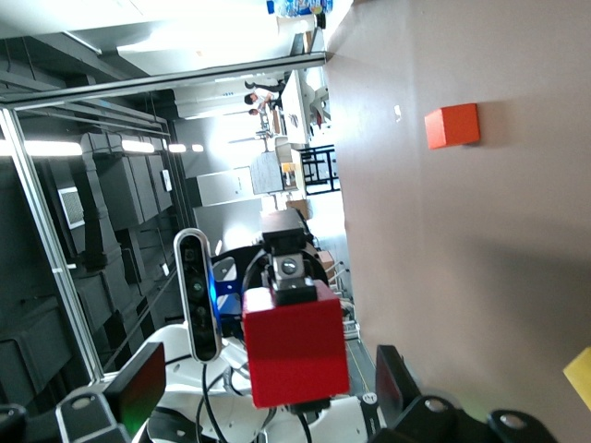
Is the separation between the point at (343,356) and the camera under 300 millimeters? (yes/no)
yes

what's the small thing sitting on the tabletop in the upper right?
a cube-shaped block

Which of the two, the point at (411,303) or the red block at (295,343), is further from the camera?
point at (411,303)

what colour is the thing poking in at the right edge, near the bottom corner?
it's yellow.

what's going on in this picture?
it's a sideways view of a robot arm beside a tabletop with a few coloured blocks, with a big indoor workspace behind it.

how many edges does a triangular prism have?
nine edges

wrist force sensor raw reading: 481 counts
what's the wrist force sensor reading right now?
it's reading 481 counts.

